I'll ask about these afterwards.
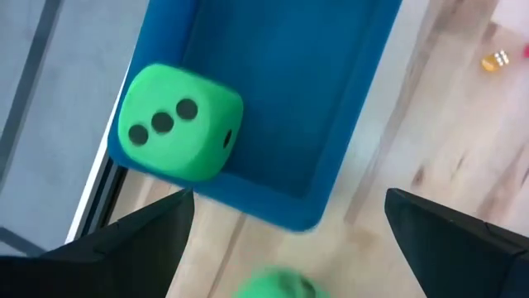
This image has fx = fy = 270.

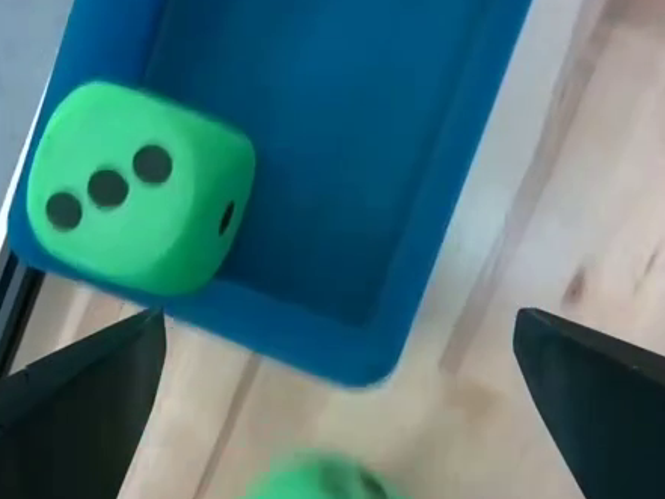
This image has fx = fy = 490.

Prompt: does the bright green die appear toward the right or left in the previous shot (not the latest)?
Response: left

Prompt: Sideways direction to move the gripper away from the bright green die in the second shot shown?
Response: right

